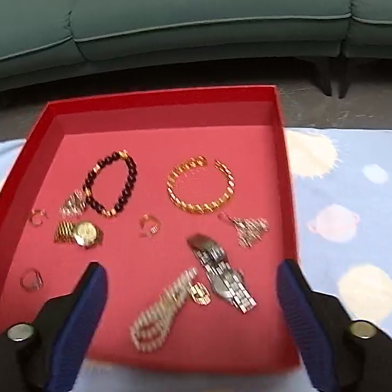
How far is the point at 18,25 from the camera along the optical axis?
2.470 ft

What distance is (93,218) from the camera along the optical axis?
0.944ft

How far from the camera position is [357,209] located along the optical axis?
256 mm

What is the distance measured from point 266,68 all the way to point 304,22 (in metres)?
0.369

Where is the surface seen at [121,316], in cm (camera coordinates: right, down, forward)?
(-5.5, 9.0, 23.1)

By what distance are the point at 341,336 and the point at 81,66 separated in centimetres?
94.4

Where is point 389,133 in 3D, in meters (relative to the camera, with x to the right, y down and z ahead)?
(0.202, -0.063, 0.300)

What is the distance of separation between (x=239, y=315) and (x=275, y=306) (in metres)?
0.026

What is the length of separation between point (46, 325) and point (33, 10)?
98.8 cm

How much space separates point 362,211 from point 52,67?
2.890 ft

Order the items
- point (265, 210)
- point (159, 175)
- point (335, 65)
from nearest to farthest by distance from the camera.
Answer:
point (265, 210), point (159, 175), point (335, 65)

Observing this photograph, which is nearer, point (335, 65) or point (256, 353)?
point (256, 353)

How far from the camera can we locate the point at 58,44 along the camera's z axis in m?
0.761

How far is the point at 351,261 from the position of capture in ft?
0.757

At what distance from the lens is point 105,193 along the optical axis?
304mm

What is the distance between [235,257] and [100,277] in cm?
15.3

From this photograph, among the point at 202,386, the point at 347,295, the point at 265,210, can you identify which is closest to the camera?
the point at 202,386

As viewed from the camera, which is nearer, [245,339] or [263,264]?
[245,339]

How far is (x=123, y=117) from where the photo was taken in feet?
1.099

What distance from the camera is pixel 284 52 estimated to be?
0.783 meters

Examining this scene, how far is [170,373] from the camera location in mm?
202

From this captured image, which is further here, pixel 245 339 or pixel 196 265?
pixel 196 265

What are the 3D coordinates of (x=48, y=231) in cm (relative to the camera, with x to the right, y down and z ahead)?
(-13.6, 3.4, 28.5)
